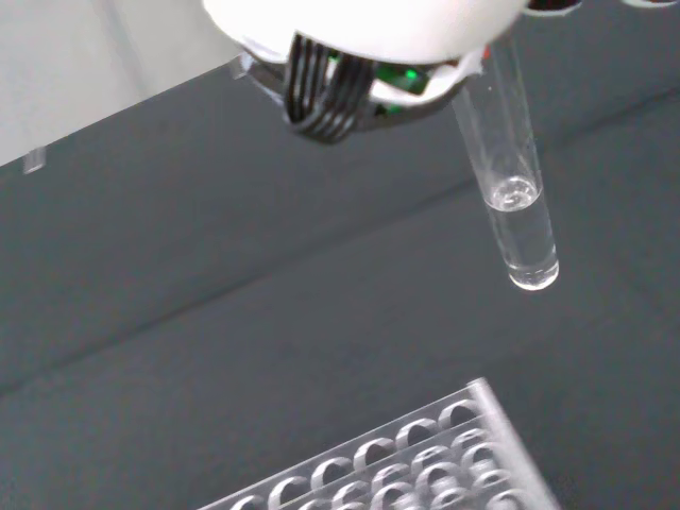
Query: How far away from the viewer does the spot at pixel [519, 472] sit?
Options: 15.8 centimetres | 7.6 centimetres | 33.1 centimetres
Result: 33.1 centimetres
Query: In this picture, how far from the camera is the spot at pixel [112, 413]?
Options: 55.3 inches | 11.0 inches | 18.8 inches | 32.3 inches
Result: 18.8 inches
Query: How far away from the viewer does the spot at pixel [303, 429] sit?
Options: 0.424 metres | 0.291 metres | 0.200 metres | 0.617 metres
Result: 0.424 metres
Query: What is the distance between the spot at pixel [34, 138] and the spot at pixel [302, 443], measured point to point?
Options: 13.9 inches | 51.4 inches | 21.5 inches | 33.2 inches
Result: 21.5 inches
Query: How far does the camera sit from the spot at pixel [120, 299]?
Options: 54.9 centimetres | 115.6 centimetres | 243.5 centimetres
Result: 54.9 centimetres
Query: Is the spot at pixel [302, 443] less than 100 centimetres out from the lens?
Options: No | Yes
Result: Yes
